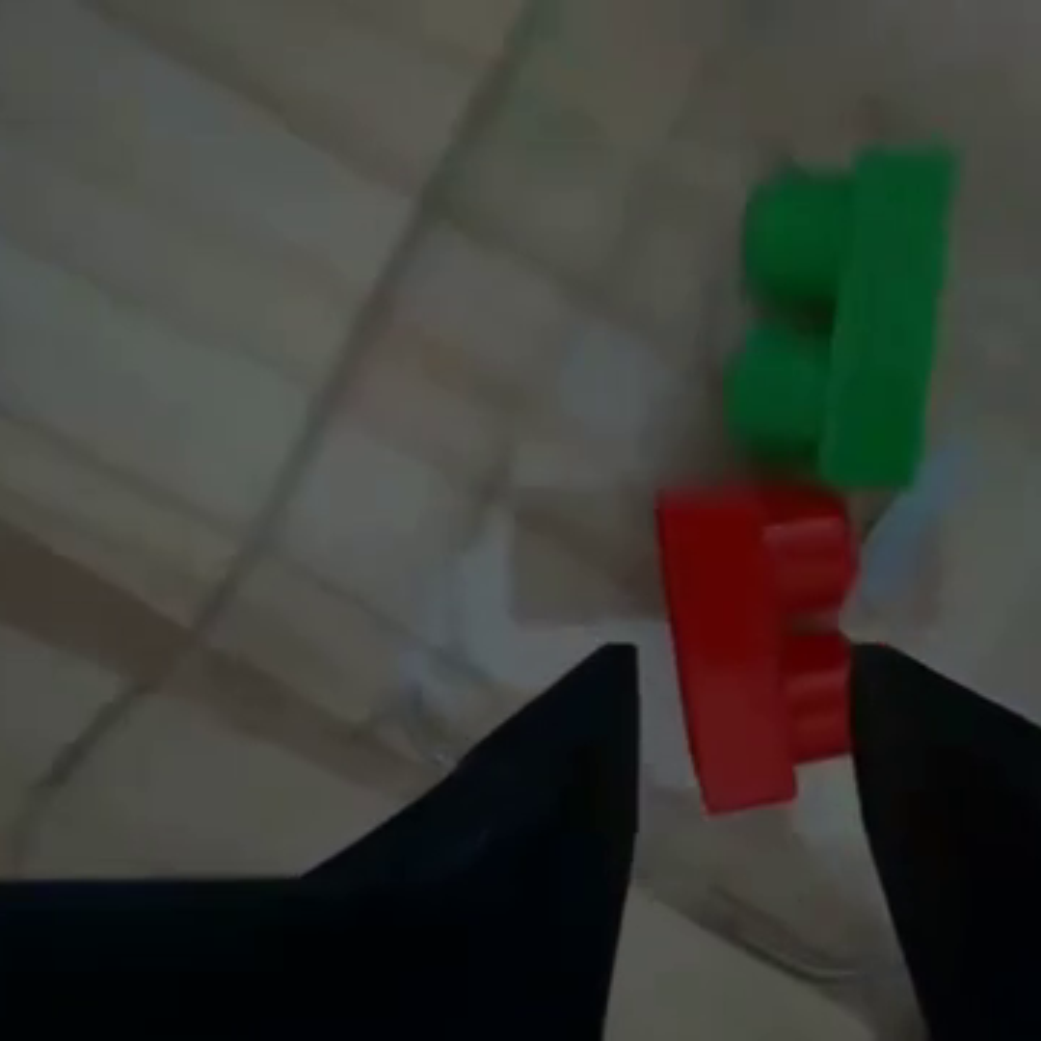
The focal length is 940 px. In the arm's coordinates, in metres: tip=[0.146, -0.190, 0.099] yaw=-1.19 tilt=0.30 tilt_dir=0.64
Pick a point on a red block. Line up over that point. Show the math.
Red block: at (759, 643)
Where the gripper would land: (746, 597)
Offset right in the picture ≈ 0.003 m
Offset up in the picture ≈ -0.010 m
Picture right, in the arm's axes = (cos(yaw), sin(yaw)) = (cos(-1.19), sin(-1.19)) = (0.372, -0.928)
Picture up, in the arm's axes = (-sin(yaw), cos(yaw)) = (0.928, 0.372)
Move = offset right · picture right + offset up · picture up = 0.003 · (0.372, -0.928) + (-0.010) · (0.928, 0.372) = (-0.008, -0.007) m
Goal = tip + move = (0.146, -0.190) + (-0.008, -0.007) = (0.138, -0.197) m
Length of the move = √((-0.008)² + (-0.007)²) = 0.011 m
Lined up to begin with (within 0.02 m)? 0.011 < 0.02, so yes
